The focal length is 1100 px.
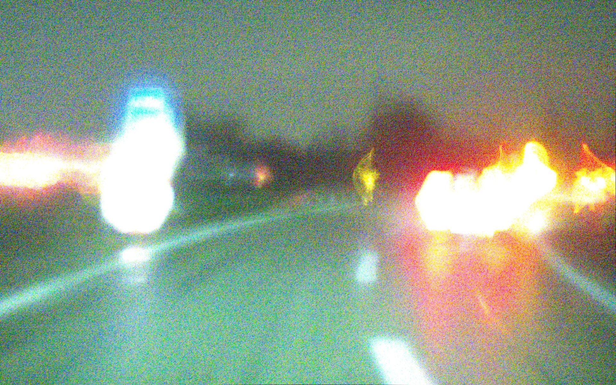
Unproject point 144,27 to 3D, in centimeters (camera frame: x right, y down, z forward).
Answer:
(-411, -408, 2797)

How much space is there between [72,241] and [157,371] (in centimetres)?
1660

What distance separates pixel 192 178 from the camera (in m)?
25.5

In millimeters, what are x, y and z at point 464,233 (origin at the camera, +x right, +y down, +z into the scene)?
(3517, 984, 24407)

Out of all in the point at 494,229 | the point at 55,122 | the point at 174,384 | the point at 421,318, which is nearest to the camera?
the point at 174,384

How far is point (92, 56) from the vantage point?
27.7 meters

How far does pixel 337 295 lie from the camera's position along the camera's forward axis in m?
14.1

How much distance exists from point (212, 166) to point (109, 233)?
2790 millimetres

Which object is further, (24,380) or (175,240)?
(175,240)

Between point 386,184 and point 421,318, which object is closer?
point 421,318

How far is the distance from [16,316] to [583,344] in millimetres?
5831

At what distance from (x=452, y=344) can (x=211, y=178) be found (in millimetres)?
15644

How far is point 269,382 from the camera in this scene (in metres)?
8.18

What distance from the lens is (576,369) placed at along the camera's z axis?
9033mm

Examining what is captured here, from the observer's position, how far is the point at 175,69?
2811 centimetres

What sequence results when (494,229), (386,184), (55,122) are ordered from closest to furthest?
(494,229) < (55,122) < (386,184)

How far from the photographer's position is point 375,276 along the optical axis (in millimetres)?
17103

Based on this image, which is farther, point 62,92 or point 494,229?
point 62,92

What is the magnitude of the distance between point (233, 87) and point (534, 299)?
15031 mm

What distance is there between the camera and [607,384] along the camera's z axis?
844 centimetres

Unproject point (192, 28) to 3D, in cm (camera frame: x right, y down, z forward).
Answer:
(-259, -365, 2524)

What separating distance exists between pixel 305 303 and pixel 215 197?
12.2 meters

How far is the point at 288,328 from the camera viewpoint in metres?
11.1
